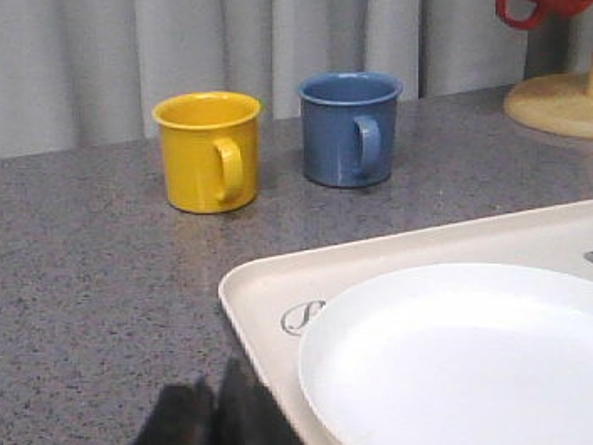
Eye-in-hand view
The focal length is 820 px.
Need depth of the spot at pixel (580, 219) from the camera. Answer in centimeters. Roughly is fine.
Its depth is about 55 cm.
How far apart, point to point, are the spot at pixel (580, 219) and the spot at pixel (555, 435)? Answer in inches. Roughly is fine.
Estimated: 9 in.
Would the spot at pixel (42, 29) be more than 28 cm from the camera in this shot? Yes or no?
yes
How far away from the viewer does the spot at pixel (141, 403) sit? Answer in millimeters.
The spot at pixel (141, 403) sits about 389 mm away.
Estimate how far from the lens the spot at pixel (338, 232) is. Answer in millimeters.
Approximately 556 mm.
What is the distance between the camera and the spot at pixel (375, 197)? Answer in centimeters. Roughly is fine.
The spot at pixel (375, 197) sits about 61 cm away.
